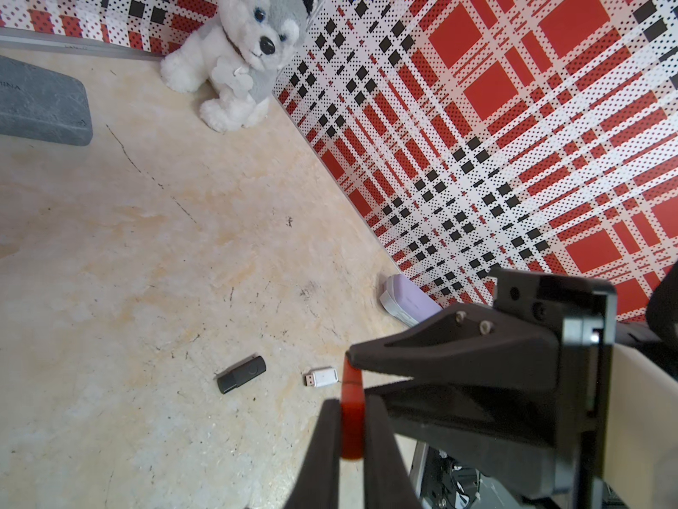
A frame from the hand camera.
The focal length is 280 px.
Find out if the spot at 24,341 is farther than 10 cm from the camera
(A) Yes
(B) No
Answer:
(A) Yes
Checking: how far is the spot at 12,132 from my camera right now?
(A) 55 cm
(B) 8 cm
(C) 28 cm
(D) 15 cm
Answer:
(C) 28 cm
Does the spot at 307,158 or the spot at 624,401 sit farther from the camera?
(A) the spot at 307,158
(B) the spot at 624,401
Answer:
(A) the spot at 307,158
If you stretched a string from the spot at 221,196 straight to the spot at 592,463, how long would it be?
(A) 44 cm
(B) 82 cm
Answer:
(A) 44 cm
